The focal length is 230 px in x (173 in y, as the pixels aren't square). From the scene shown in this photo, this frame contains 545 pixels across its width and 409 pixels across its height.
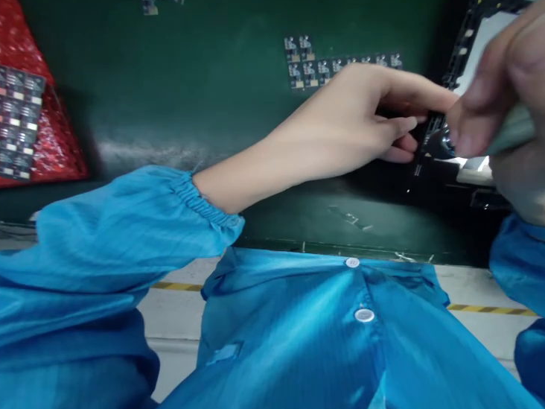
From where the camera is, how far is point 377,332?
0.658 feet

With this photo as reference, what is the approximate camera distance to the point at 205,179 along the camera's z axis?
0.152 m

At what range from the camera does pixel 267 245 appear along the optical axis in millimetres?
230

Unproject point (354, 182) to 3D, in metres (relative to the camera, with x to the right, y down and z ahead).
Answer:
(0.077, -0.026, 0.211)

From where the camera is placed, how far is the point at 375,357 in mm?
175

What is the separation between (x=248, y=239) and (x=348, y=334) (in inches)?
6.03

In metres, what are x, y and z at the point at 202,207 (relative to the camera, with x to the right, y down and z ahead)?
(-0.043, 0.003, 0.150)

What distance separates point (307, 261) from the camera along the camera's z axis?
349mm

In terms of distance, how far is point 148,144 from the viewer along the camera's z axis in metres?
0.223

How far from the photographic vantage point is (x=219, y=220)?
0.164m

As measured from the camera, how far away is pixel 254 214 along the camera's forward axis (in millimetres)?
225

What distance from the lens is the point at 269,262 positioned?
1.197ft

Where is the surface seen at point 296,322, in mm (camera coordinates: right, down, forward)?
(23, 153, 215)

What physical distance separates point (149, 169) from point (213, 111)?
9.0 centimetres

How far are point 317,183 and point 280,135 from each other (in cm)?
8.5

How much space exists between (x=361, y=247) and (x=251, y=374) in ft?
0.536
